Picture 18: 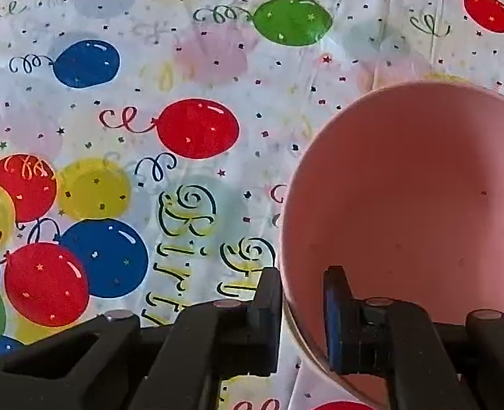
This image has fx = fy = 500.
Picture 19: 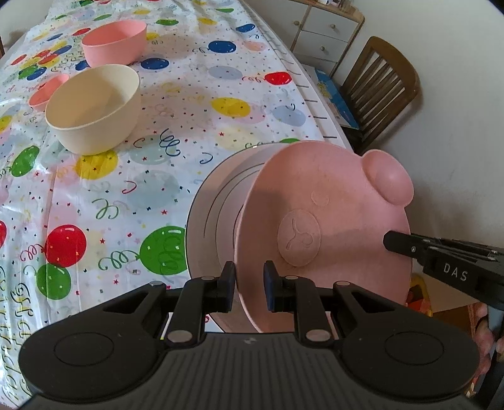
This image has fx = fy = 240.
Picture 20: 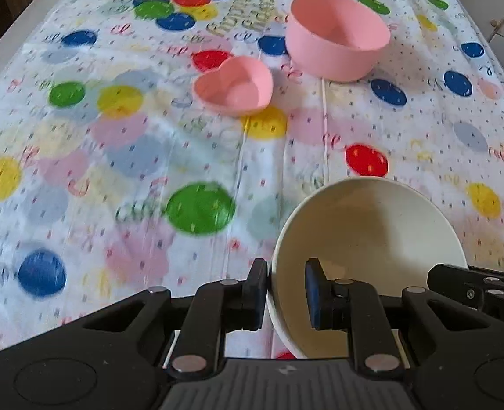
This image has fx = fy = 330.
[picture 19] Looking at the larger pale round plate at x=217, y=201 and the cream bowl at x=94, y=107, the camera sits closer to the larger pale round plate.
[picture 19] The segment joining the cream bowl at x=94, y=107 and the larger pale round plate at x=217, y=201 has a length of 217 millimetres.
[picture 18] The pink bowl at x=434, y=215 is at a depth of 179 millimetres.
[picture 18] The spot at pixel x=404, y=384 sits 70 millimetres from the camera.
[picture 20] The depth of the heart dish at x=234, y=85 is 300 millimetres.
